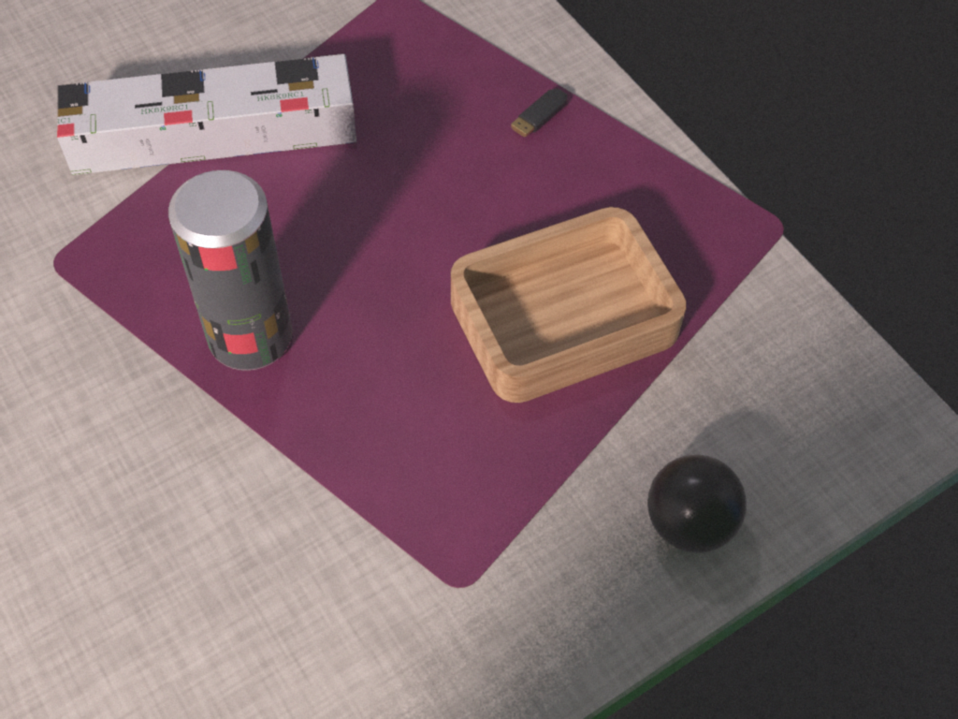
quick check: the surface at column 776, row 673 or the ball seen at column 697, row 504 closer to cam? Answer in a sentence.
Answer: In the depth comparison of the surface at column 776, row 673 and the ball seen at column 697, row 504, the closer one is the ball seen at column 697, row 504.
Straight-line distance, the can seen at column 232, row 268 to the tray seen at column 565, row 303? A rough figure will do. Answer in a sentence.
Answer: Measured point to point, the can seen at column 232, row 268 and the tray seen at column 565, row 303 are 225 millimetres apart.
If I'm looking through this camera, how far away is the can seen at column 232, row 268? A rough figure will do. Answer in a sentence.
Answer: The can seen at column 232, row 268 lies at roughly 689 millimetres from the camera.
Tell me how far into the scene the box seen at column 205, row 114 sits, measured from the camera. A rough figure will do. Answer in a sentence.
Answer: The range from the camera to the box seen at column 205, row 114 is 841 millimetres.
